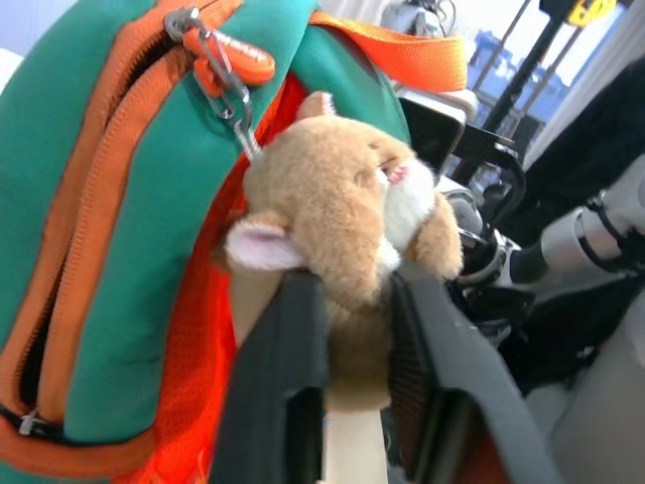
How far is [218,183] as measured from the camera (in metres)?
0.10

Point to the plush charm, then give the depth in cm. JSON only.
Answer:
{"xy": [342, 202], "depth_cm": 8.6}

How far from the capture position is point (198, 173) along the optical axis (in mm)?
99

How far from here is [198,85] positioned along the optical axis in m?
0.10

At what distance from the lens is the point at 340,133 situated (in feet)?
0.32

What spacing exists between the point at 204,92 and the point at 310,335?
0.07m

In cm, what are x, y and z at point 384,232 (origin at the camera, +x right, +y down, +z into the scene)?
(1.5, -0.3, 9.5)

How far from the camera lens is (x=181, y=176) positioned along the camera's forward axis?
0.10 metres

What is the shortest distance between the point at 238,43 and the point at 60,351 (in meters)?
0.10

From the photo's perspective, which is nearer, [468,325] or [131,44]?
[468,325]

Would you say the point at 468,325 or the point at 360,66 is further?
the point at 360,66

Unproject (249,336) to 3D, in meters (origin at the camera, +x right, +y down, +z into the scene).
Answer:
(-0.013, 0.017, 0.072)

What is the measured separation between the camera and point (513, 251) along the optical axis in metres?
0.39

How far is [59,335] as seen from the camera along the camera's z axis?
10.5 cm

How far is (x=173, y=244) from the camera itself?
10.1 cm

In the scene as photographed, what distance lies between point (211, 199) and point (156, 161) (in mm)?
16

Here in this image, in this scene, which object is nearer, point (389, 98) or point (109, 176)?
point (109, 176)

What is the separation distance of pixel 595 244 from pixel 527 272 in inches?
2.52
